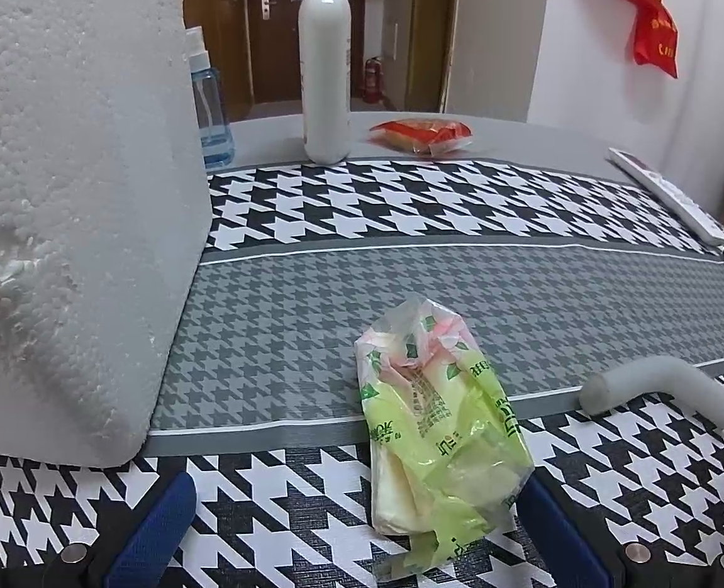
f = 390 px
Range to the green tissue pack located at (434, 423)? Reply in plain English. About 102 millimetres from the camera.
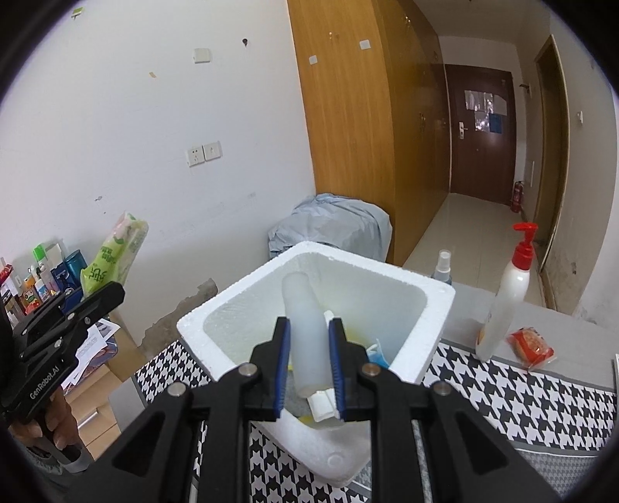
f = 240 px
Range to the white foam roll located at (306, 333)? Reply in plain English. About 118 millimetres from the camera.
